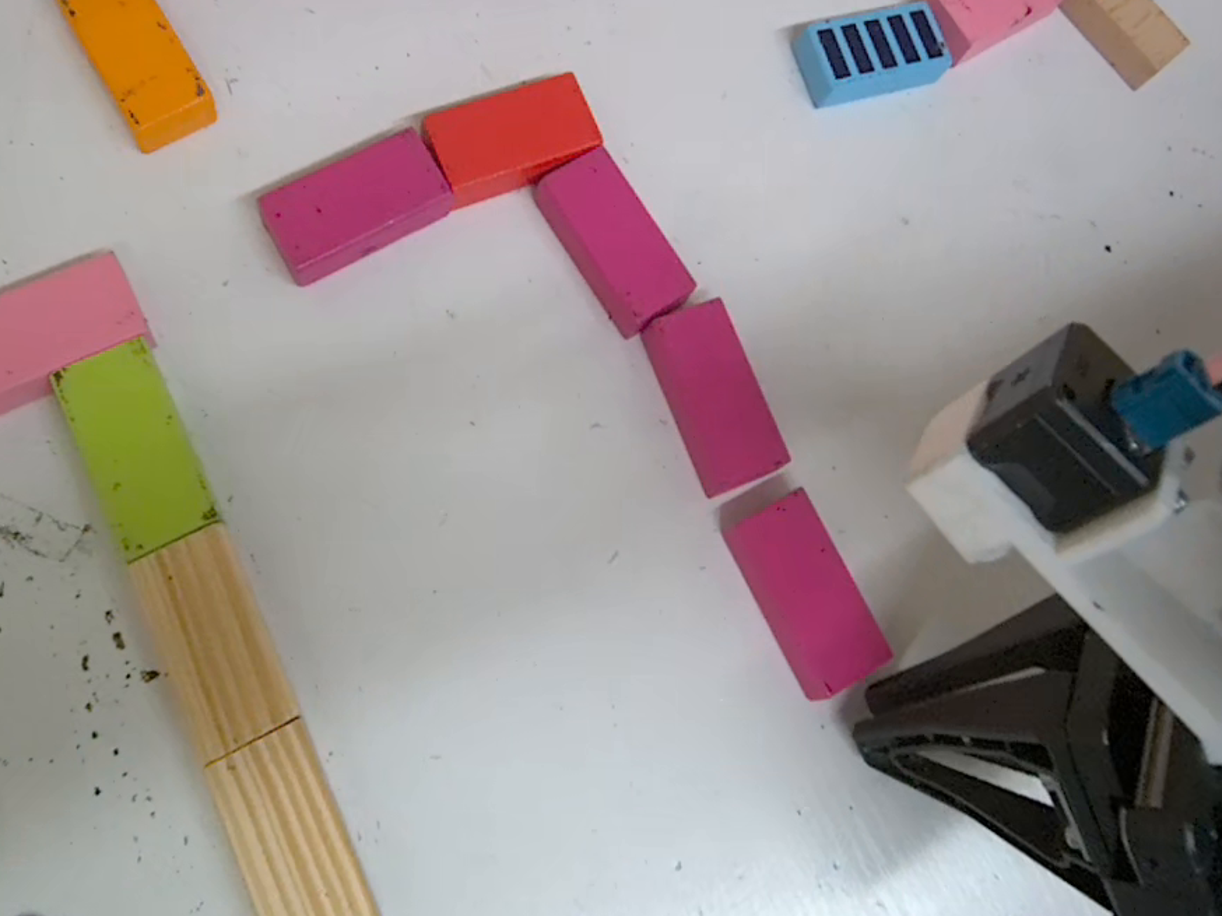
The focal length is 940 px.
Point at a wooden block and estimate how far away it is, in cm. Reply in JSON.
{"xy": [294, 853], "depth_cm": 25.7}
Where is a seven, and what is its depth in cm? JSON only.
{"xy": [709, 397], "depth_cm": 31.6}
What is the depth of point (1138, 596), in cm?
21.1
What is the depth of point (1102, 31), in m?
0.398
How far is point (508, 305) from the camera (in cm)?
32.5
